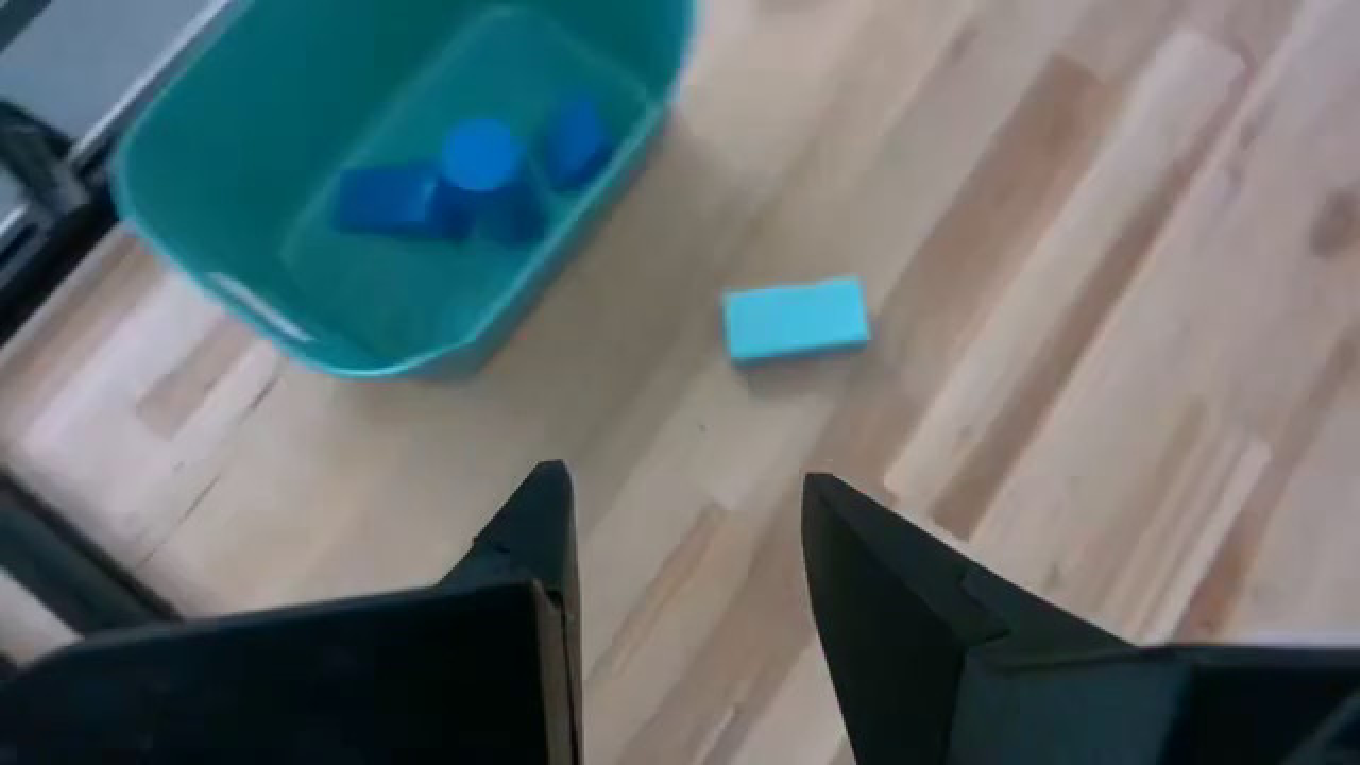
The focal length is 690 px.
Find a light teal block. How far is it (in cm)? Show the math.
Location: (793, 321)
Opposite edges: (723, 329), (865, 312)
Size in the image = sqrt((865 - 723)**2 + (329 - 312)**2) = 143 px
True size ~ 6.2 cm
Depth = focal length * true size / size in the image = 690 * 6.2 / 143 = 29.9 cm
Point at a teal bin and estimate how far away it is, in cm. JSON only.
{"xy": [213, 224], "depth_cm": 27.7}
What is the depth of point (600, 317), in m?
0.32
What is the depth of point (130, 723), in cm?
3.8
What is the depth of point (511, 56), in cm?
33.8
